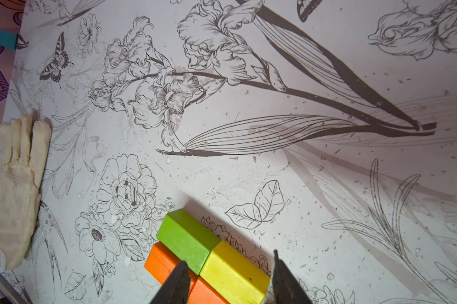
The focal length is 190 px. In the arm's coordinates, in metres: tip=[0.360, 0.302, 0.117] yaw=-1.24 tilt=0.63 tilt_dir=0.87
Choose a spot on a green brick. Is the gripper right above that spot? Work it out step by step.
Green brick: pixel (182, 233)
Where the gripper would land: (267, 224)
Gap right in the picture ≈ -0.080 m
Gap up in the picture ≈ -0.008 m
Picture right, in the arm's axes = (cos(yaw), sin(yaw)) = (cos(-1.24), sin(-1.24)) = (0.325, -0.946)
Picture up, in the arm's axes = (-sin(yaw), cos(yaw)) = (0.946, 0.325)
Move = gap right * picture right + gap up * picture up = -0.080 * (0.325, -0.946) + (-0.008) * (0.946, 0.325) = (-0.034, 0.073) m
New position = tip + move = (0.360, 0.302) + (-0.034, 0.073) = (0.326, 0.375) m
Length of the move = sqrt((-0.034)^2 + 0.073^2) = 0.081 m
Lined up (within 0.02 m)? 0.081 >= 0.02, so no
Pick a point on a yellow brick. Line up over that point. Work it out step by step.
Yellow brick: pixel (240, 282)
Where the gripper would land: (267, 224)
Gap right in the picture ≈ -0.019 m
Gap up in the picture ≈ -0.044 m
Picture right, in the arm's axes = (cos(yaw), sin(yaw)) = (cos(-1.24), sin(-1.24)) = (0.325, -0.946)
Picture up, in the arm's axes = (-sin(yaw), cos(yaw)) = (0.946, 0.325)
Move = gap right * picture right + gap up * picture up = -0.019 * (0.325, -0.946) + (-0.044) * (0.946, 0.325) = (-0.048, 0.004) m
New position = tip + move = (0.360, 0.302) + (-0.048, 0.004) = (0.312, 0.306) m
Length of the move = sqrt((-0.048)^2 + 0.004^2) = 0.048 m
Lined up already (within 0.02 m)? 0.048 >= 0.02, so no
